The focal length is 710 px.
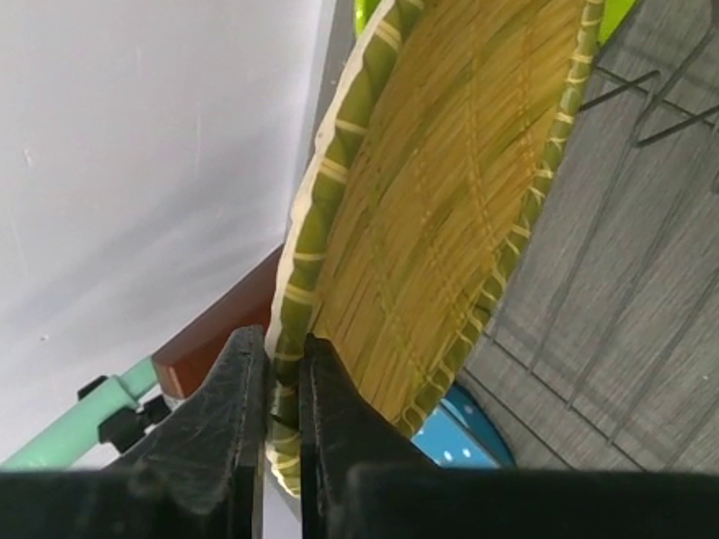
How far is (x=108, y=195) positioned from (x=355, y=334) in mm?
402

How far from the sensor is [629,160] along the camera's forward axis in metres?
0.36

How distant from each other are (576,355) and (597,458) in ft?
0.22

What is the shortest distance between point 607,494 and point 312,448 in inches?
2.23

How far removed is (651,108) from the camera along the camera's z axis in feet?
1.09

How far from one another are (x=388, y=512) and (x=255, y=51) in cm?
51.1

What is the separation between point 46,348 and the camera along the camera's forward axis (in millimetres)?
593

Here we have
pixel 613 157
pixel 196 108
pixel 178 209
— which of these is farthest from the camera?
pixel 178 209

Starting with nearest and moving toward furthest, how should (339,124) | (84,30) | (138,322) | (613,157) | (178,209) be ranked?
(339,124) → (613,157) → (84,30) → (178,209) → (138,322)

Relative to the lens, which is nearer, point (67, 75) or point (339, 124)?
point (339, 124)

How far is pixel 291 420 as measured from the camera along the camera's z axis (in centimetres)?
9.6

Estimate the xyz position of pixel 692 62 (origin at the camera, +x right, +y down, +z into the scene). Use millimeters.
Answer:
(134, -84, 297)

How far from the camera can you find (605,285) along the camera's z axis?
0.40m

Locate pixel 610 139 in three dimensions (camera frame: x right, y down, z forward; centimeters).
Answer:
(12.3, -6.4, 36.0)

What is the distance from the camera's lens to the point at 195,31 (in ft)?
1.52

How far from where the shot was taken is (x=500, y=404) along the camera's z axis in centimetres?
51.1

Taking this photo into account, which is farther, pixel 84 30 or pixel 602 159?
pixel 84 30

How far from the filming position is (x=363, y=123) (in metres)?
0.12

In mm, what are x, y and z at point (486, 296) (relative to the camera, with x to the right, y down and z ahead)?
(38, 8, 221)

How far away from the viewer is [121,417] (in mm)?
504

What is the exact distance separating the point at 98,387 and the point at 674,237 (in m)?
0.39

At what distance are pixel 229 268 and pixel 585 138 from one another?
1.313 ft
